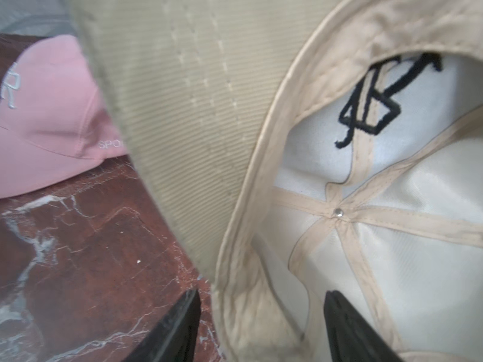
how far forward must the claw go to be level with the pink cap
about 0.188 meters

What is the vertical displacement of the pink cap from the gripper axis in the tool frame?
0.024 meters up

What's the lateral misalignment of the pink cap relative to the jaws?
0.268 meters to the left

